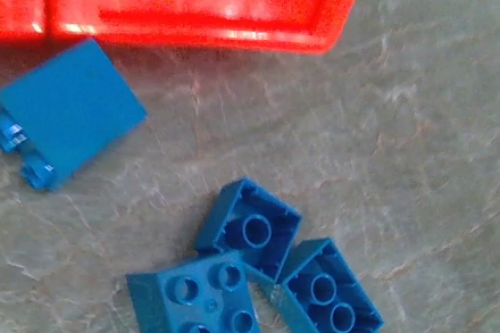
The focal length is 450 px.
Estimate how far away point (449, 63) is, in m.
0.269
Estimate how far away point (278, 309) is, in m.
0.196
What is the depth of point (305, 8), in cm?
17.8
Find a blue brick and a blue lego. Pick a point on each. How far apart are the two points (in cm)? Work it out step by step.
Blue brick: pixel (249, 222), depth ≈ 18.2 cm
Blue lego: pixel (63, 111), depth ≈ 14.3 cm
Offset across the image ≈ 7.3 cm
Depth offset = 18.2 - 14.3 = 3.9 cm
Straight-line distance = sqrt(offset across the image^2 + depth offset^2) = sqrt(7.3^2 + 3.9^2) = 8.3 cm
